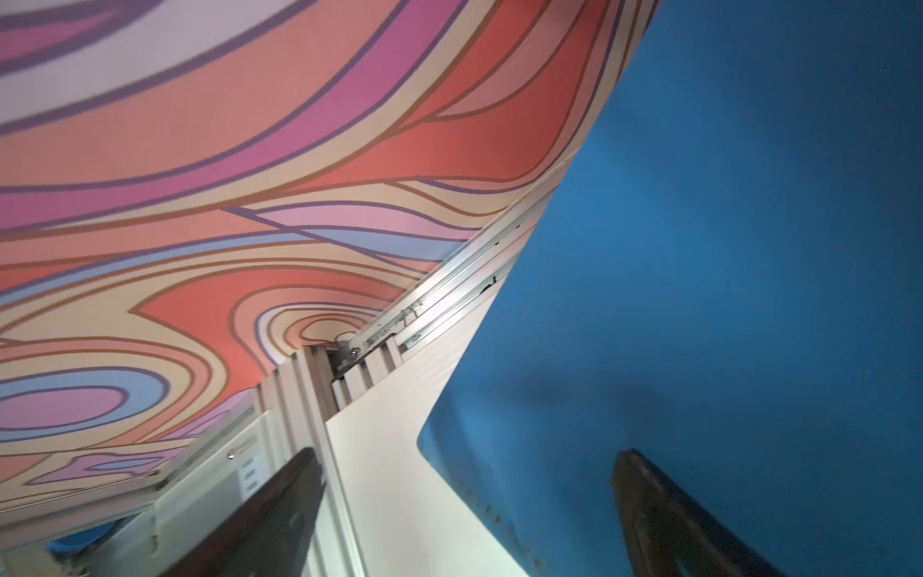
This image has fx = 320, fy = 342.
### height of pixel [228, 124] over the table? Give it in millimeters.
165 millimeters

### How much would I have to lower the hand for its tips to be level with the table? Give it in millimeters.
144 millimeters

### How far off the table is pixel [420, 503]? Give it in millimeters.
0 millimeters

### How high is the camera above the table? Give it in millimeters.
238 millimeters

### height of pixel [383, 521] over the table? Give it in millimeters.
0 millimeters

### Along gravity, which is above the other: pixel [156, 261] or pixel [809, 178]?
pixel [156, 261]

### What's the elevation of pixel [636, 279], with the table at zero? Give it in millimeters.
113 millimeters

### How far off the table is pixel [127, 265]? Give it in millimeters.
161 millimeters

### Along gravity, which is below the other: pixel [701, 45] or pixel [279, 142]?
pixel [701, 45]

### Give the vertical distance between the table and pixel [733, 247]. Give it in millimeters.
113 millimeters

